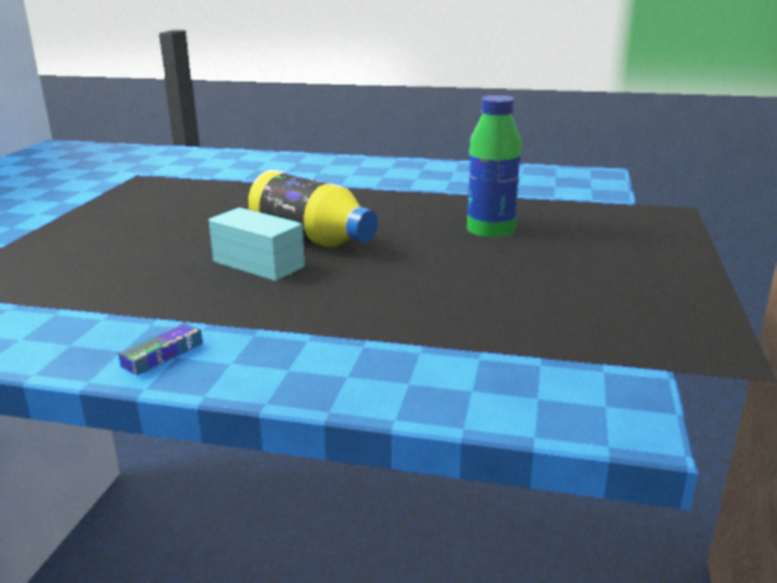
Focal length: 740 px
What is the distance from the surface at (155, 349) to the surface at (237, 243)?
16.7 centimetres

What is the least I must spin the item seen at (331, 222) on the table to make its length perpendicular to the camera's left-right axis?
51 degrees

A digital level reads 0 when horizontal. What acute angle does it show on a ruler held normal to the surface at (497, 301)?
90 degrees

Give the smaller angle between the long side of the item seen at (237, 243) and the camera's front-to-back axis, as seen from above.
55 degrees

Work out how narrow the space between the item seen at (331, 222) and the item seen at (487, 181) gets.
10.4 centimetres

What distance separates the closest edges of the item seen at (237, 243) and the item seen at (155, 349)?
11.1 centimetres

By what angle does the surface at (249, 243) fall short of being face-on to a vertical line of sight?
90 degrees

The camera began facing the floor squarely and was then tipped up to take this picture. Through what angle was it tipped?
65 degrees

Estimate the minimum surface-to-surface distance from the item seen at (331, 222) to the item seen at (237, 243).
2.7 centimetres

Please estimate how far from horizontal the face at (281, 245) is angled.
90 degrees

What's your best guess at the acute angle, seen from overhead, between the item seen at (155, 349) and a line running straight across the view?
52 degrees

